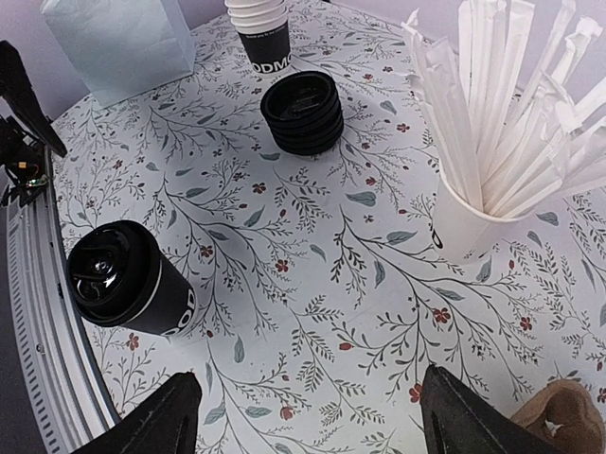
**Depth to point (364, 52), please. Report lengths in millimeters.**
Approximately 499 millimeters.

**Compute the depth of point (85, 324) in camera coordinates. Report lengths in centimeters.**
Approximately 31.4 centimeters.

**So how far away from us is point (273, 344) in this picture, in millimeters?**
Approximately 282 millimeters.

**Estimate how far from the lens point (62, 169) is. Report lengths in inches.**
Approximately 18.7 inches.

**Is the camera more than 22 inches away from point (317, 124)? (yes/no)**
No.

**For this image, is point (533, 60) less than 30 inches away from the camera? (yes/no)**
Yes.

